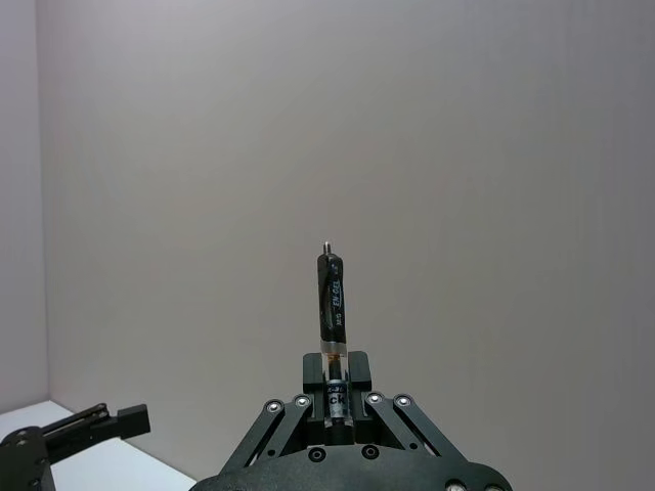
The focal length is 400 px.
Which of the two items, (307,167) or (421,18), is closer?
(421,18)

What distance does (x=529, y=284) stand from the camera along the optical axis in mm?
264

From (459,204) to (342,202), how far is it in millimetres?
103

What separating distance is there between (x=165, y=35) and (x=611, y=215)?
0.53 metres

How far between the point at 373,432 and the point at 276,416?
0.100ft

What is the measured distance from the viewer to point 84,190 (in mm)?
658

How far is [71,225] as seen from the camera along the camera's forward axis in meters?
0.69

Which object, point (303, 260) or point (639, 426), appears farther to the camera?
point (303, 260)

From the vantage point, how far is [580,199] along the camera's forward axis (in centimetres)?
24.4

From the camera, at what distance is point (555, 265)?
0.25 m

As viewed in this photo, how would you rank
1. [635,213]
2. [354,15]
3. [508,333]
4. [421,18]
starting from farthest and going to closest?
[354,15] > [421,18] > [508,333] > [635,213]

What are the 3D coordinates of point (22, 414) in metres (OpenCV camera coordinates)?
(-0.508, 0.284, 0.671)

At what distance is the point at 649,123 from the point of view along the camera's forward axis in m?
0.22

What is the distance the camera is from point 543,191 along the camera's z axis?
25.6 centimetres

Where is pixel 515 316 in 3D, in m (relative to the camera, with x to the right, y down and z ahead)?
(0.128, 0.048, 0.270)

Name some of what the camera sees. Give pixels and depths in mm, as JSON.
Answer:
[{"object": "pen", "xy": [333, 297], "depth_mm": 150}]

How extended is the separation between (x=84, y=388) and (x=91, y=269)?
213mm

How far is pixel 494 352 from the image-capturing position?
27.8cm
